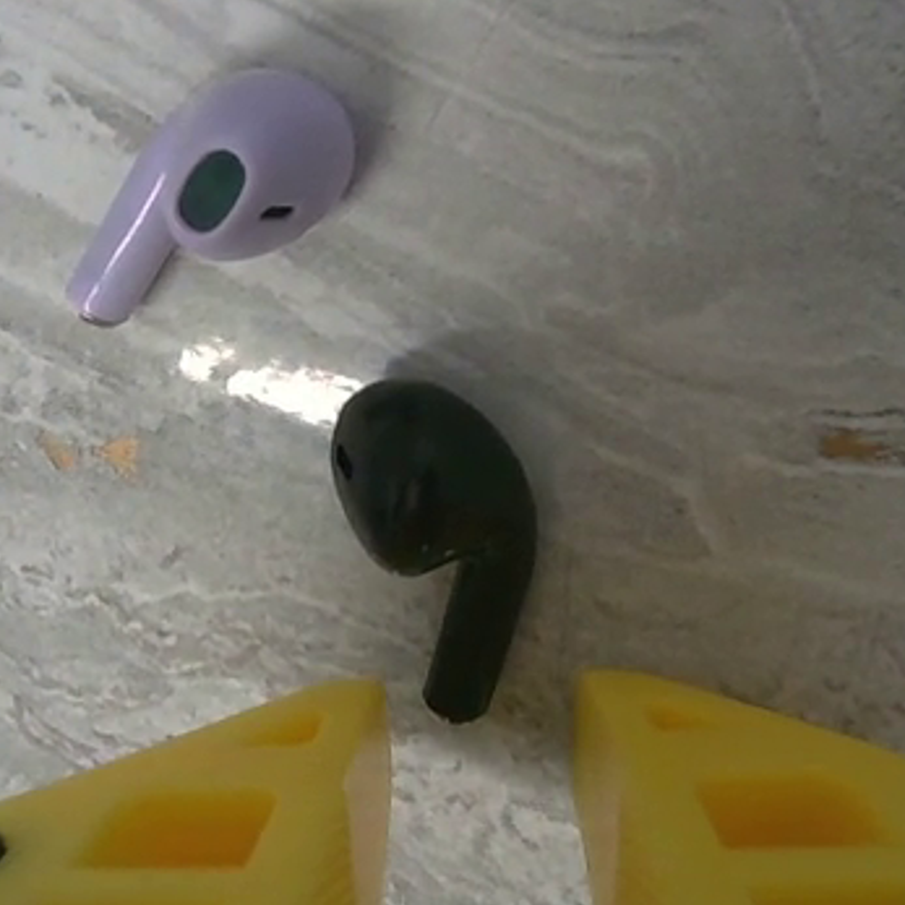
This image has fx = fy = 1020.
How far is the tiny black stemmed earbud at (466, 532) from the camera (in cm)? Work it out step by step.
True size ≈ 1.4 cm
Endpoints: (384, 568), (535, 502)
Size in pixels = √((535 - 384)² + (568 - 502)²) = 165 px
Depth = focal length × true size / size in pixels = 1020 × 1.4 / 165 = 8.7 cm
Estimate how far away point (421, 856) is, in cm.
10.4
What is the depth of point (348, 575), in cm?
9.6
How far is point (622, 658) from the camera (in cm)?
9.0
